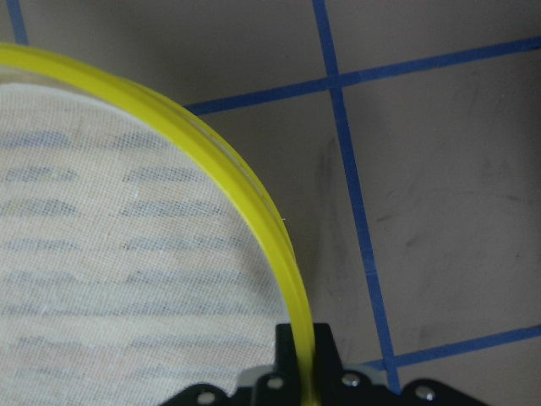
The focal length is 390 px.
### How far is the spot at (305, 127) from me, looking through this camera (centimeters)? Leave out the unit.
31.9

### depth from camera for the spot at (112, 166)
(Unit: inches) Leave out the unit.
6.4

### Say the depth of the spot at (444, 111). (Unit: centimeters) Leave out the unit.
32.2

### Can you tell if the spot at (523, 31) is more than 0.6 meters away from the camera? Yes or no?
no

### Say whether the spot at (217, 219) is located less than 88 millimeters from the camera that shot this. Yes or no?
no

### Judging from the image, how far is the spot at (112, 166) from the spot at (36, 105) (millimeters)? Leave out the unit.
35

